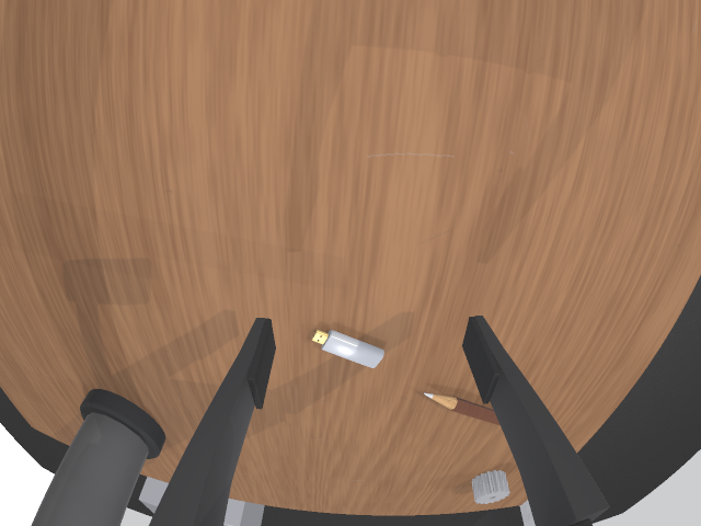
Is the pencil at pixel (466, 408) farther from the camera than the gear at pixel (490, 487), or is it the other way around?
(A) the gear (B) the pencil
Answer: A
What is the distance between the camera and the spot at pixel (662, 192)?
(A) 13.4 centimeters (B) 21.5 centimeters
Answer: A
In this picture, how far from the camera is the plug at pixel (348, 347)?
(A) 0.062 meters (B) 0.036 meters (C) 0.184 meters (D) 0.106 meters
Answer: C
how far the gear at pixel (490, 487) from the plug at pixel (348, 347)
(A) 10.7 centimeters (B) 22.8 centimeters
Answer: B
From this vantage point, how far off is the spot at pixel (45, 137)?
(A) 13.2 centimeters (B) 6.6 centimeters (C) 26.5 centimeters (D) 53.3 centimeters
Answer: A
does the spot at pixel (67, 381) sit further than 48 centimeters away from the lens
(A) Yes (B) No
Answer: B
